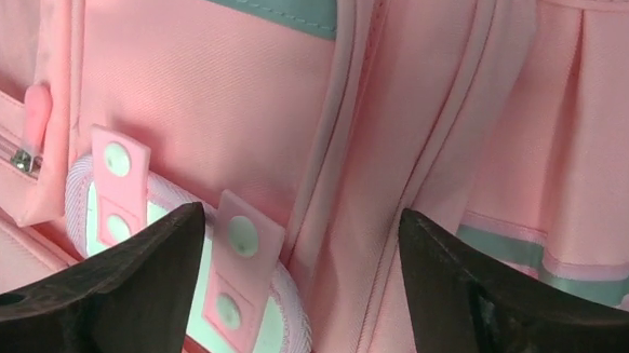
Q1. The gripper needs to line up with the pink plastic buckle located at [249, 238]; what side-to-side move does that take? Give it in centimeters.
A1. Estimate: 1.5 cm left.

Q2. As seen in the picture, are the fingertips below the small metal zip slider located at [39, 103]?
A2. Yes.

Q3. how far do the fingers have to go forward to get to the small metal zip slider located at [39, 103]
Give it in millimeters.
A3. Roughly 60 mm.

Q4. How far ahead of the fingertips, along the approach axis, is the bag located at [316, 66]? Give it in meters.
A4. Roughly 0.019 m.

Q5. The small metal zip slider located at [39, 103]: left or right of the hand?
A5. I'd say left.

